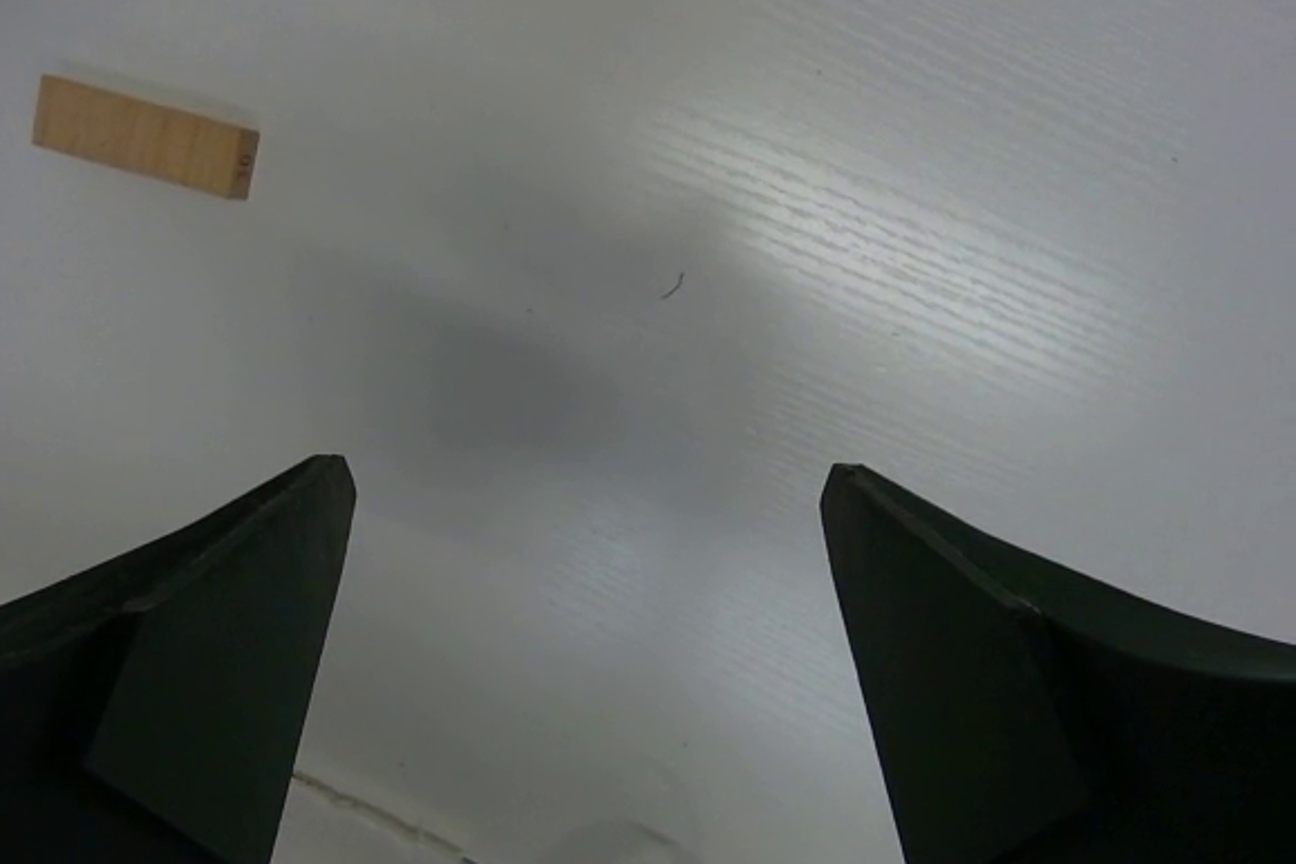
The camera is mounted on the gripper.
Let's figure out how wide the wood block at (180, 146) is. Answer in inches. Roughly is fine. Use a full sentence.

In reality, the wood block at (180, 146) is 1in wide.

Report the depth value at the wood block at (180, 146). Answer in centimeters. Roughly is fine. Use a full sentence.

The depth of the wood block at (180, 146) is 30cm.

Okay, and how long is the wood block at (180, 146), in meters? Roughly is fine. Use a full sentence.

The real-world length of the wood block at (180, 146) comes to approximately 0.08m.

